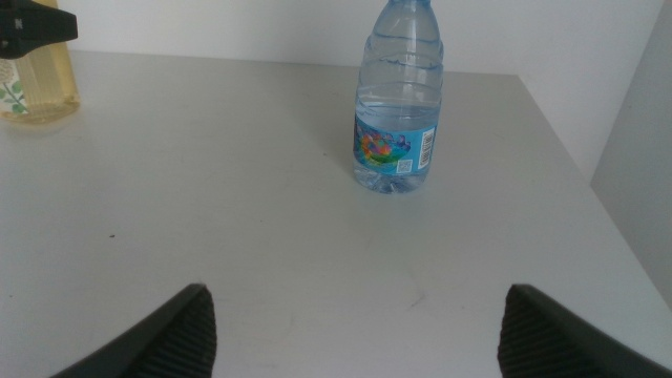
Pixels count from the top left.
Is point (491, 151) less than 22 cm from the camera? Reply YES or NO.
NO
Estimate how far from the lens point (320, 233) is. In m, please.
It's 0.349 m away.
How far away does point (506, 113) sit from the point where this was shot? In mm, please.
That's 522 mm.
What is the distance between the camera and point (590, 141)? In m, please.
Close to 0.647 m.
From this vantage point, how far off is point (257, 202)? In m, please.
The depth is 0.376 m.
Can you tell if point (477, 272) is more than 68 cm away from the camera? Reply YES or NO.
NO
